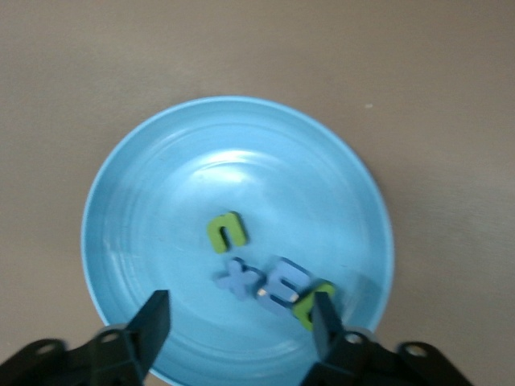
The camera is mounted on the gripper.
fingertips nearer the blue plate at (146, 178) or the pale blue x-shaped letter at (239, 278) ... The pale blue x-shaped letter.
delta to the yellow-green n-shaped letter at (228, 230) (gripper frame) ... Left by 1.2 centimeters; up by 3.4 centimeters; forward by 5.3 centimeters.
